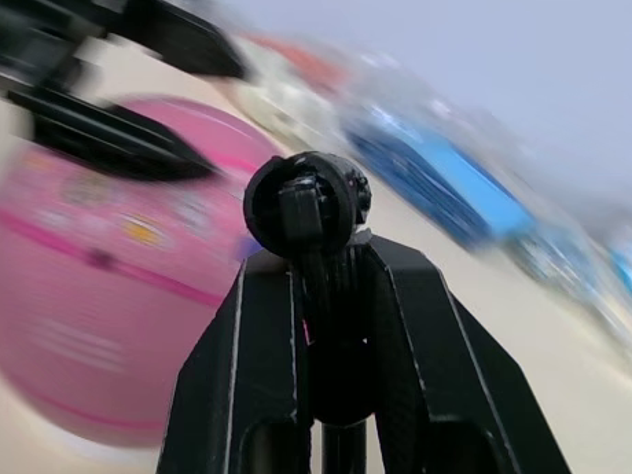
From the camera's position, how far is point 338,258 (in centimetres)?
8.5

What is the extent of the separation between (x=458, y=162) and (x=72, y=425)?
528mm

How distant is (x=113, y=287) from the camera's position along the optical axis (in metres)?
0.20

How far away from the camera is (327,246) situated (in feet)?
0.27

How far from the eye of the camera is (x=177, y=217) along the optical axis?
205 mm

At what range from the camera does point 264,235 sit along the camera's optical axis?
8.4 centimetres

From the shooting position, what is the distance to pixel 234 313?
0.240 ft

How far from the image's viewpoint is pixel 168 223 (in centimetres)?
20.3

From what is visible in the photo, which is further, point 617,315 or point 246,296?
point 617,315

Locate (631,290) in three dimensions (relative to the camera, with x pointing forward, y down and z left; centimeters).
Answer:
(59.8, 5.7, -33.7)

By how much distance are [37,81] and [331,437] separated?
0.560ft

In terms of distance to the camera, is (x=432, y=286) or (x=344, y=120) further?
(x=344, y=120)

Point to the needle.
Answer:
(307, 205)

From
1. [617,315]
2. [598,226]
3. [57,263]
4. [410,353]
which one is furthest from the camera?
[598,226]

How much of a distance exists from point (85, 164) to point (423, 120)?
573 mm

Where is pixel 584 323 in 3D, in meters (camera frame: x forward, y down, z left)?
(0.538, 0.083, -0.259)

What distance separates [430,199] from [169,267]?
43.0cm

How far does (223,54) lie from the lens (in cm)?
23.7
